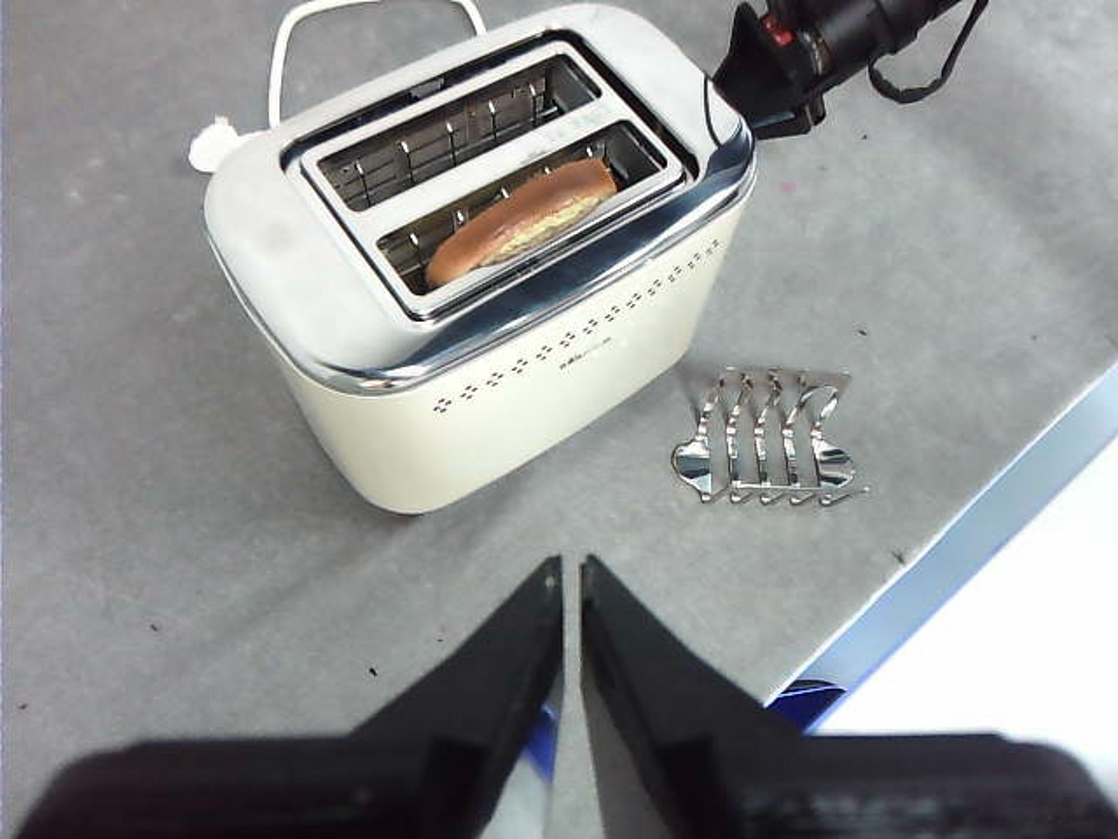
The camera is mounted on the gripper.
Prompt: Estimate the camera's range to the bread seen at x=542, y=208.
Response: 35.3 centimeters

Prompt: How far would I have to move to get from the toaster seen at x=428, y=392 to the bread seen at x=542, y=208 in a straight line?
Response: 9.7 centimeters

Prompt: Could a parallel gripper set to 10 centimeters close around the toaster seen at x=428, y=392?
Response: no

